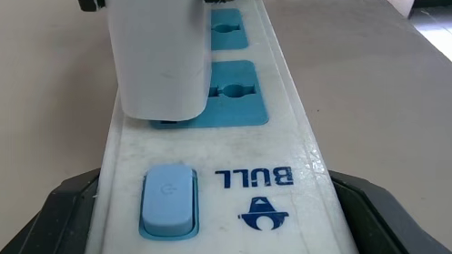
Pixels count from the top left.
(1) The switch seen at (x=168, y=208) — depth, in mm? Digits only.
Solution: 78
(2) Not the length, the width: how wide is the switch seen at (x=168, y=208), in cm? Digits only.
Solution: 1.1
